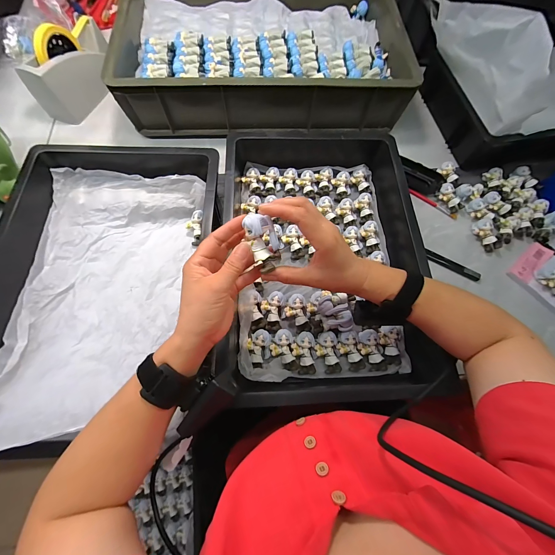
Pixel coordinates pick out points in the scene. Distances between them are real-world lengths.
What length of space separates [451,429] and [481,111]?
519 millimetres

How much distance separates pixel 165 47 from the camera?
0.517 meters

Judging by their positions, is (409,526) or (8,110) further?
(8,110)

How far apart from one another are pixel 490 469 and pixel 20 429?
0.475m

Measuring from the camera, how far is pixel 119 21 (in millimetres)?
470

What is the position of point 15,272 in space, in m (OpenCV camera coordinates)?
(-0.383, -0.008, 0.380)

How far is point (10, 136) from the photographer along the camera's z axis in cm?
50.9

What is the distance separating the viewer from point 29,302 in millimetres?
389

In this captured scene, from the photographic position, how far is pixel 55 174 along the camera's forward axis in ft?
1.414

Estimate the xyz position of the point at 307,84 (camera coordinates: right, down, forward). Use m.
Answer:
(0.056, -0.358, 0.465)

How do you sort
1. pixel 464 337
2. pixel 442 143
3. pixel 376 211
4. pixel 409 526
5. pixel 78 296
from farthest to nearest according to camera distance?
pixel 442 143 > pixel 376 211 > pixel 78 296 > pixel 464 337 > pixel 409 526

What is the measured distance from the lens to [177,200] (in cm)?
45.4

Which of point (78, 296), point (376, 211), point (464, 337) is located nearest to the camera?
point (464, 337)

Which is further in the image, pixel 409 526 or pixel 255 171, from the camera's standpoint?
pixel 255 171

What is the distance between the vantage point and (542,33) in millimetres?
373

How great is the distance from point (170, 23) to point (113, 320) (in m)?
0.660

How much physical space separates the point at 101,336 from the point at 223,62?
1.868 feet

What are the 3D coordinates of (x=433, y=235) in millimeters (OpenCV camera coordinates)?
(296, -79, 475)

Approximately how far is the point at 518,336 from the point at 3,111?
966mm

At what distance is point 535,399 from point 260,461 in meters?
0.248

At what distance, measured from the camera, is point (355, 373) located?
0.391m

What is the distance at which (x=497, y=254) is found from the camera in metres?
0.442

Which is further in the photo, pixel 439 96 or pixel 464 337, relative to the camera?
pixel 439 96
